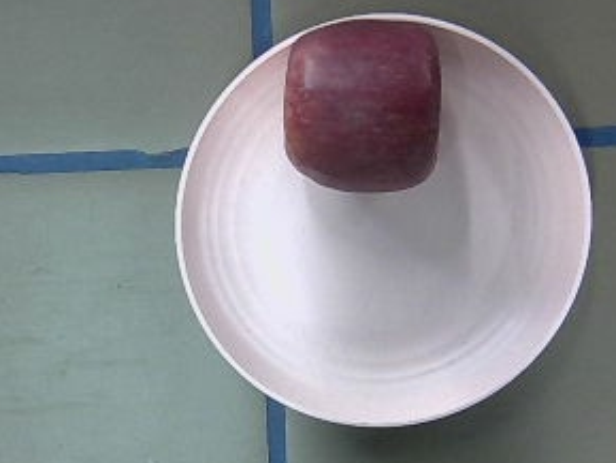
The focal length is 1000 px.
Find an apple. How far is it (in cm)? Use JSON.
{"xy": [361, 82], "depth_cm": 40.8}
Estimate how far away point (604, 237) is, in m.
0.496
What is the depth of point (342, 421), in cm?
49.3
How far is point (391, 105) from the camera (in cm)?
40.7
